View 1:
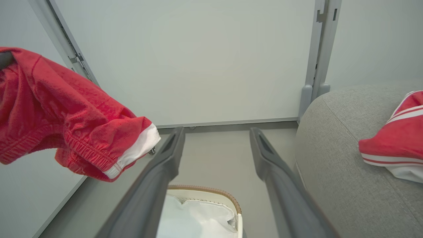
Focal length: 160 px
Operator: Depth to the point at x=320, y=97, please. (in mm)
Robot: 426 mm
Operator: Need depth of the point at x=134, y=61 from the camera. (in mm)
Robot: 704 mm
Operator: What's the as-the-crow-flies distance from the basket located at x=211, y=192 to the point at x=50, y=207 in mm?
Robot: 579 mm
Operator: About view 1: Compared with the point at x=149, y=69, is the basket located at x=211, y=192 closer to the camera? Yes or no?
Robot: yes
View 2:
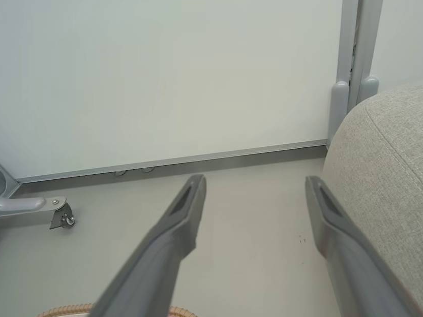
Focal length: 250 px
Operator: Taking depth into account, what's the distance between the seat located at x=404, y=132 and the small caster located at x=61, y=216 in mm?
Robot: 758 mm
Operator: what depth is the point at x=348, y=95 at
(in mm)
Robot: 557 mm
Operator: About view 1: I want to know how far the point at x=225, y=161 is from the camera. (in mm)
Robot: 712 mm
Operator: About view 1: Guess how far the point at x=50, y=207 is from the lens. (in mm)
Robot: 534 mm
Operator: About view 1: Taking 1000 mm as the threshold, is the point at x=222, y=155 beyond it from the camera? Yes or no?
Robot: no
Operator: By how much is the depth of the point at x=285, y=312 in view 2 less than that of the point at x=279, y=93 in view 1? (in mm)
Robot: 279 mm
